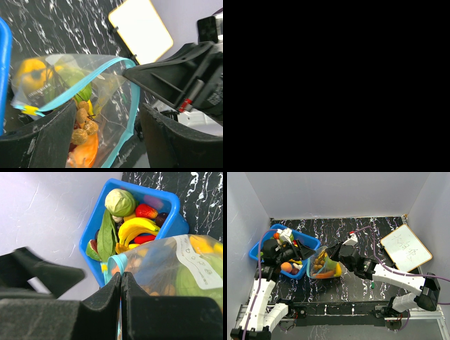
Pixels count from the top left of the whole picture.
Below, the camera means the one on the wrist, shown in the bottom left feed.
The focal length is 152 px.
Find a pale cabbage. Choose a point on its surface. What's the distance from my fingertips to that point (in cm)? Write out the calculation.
Where the fingertips would meet: at (122, 275), depth ≈ 14.9 cm
Pale cabbage: at (120, 202), depth ≈ 46.1 cm
Ahead = object depth - fingertip depth = 46.1 - 14.9 = 31.2 cm
Right of the fingertips ≈ -2.3 cm
Down from the fingertips ≈ -18.4 cm
Distance = sqrt(ahead^2 + right^2 + down^2) = sqrt(31.2^2 + (-2.3)^2 + (-18.4)^2) = 36.3 cm
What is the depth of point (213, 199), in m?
0.38
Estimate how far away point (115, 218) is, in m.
0.57
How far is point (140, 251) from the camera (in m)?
0.18
